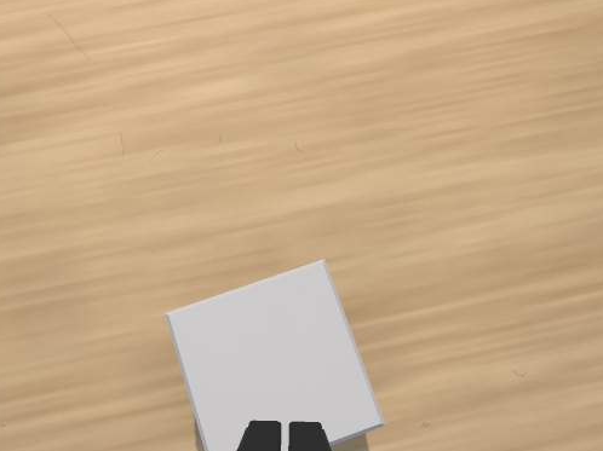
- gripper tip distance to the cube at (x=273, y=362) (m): 0.065
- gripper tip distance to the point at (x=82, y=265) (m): 0.158
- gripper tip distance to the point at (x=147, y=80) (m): 0.198
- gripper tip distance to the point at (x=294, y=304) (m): 0.072
